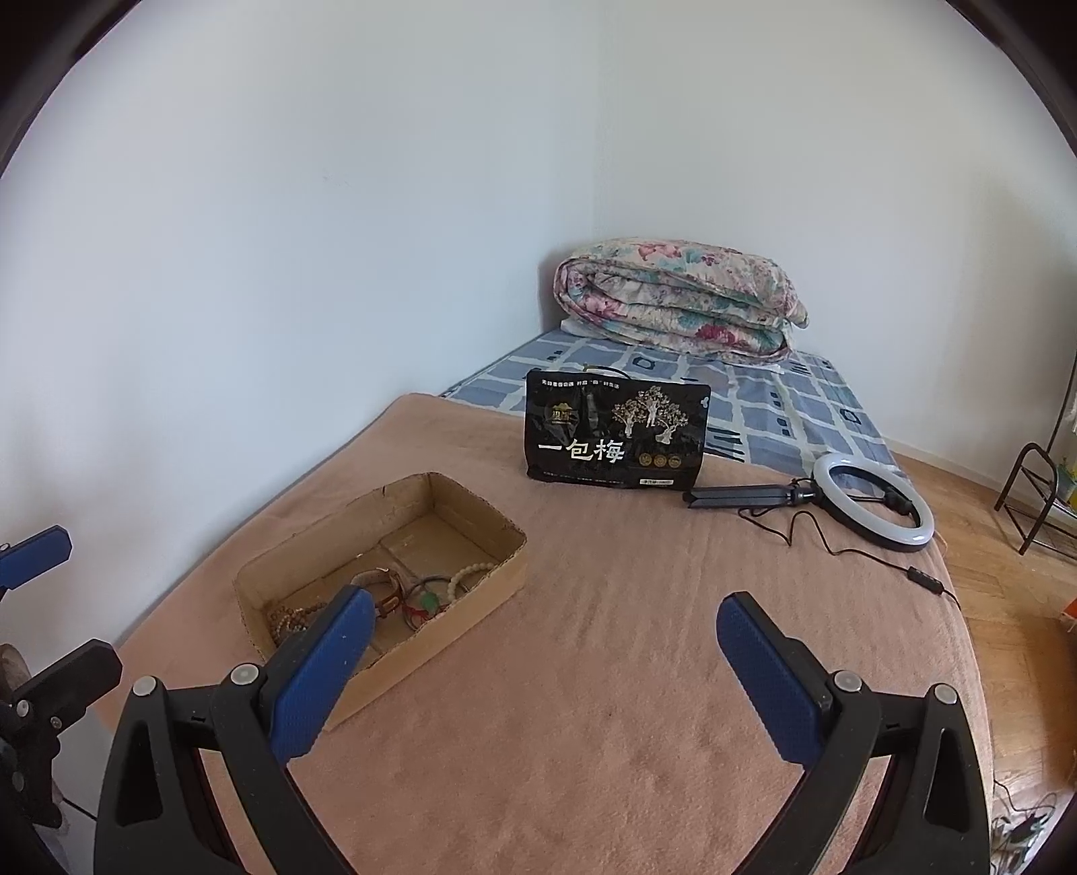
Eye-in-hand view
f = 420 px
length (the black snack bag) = 9 inches
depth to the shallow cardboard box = 18 inches
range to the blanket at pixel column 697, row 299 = 41 inches
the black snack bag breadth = 6 inches
